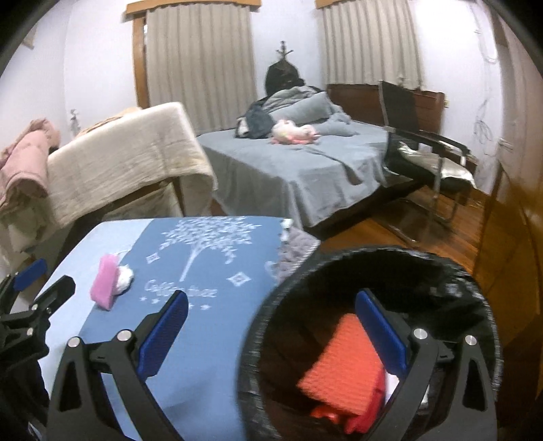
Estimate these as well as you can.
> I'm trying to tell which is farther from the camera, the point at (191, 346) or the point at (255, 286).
point at (255, 286)
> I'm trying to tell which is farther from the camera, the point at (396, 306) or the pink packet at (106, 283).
point at (396, 306)
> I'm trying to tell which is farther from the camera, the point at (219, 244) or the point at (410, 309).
point at (219, 244)
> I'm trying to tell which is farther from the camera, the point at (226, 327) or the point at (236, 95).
point at (236, 95)
